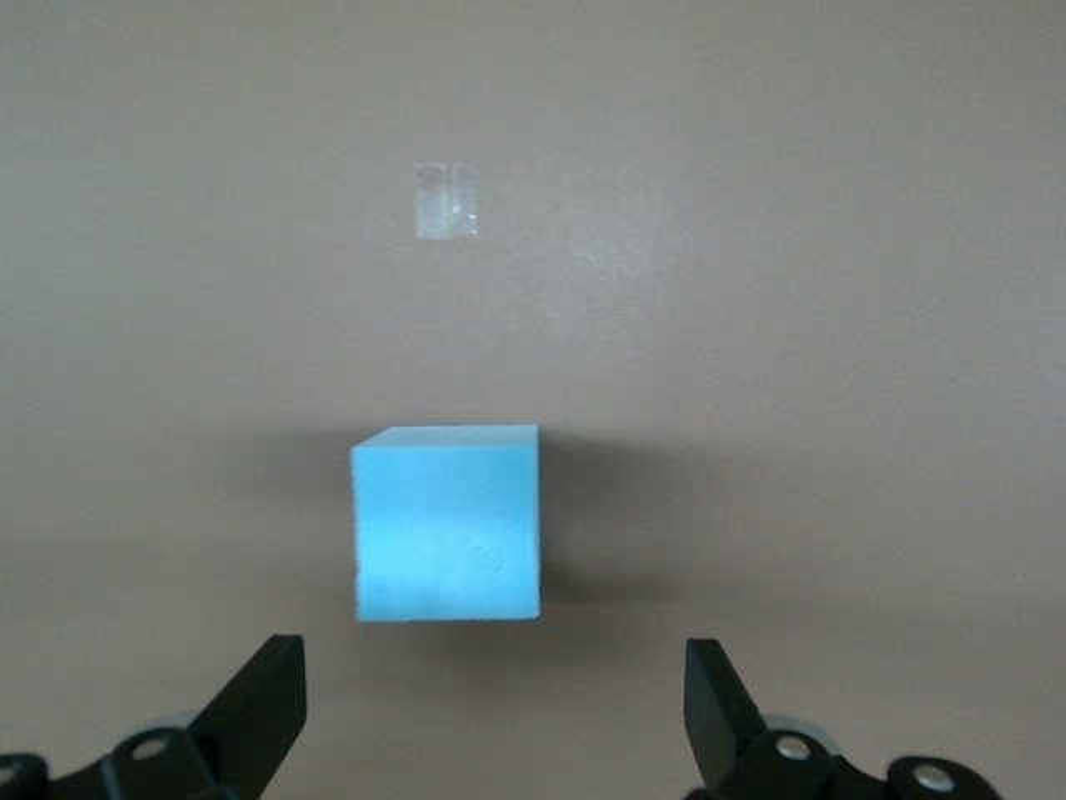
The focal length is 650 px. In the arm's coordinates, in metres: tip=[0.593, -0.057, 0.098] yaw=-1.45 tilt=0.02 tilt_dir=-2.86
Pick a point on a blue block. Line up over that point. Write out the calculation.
Blue block: at (447, 527)
Going straight down, the gripper lands at: (507, 570)
Offset right in the picture ≈ -0.020 m
Offset up in the picture ≈ 0.016 m
Picture right, in the arm's axes = (cos(yaw), sin(yaw)) = (cos(-1.45), sin(-1.45)) = (0.121, -0.993)
Picture up, in the arm's axes = (-sin(yaw), cos(yaw)) = (0.993, 0.121)
Move = offset right × picture right + offset up × picture up = -0.020 × (0.121, -0.993) + 0.016 × (0.993, 0.121) = (0.013, 0.022) m
New position = tip + move = (0.593, -0.057) + (0.013, 0.022) = (0.606, -0.035) m
Length of the move = √(0.013² + 0.022²) = 0.026 m
Lined up before moving (within 0.02 m)? 0.026 ≥ 0.02, so no
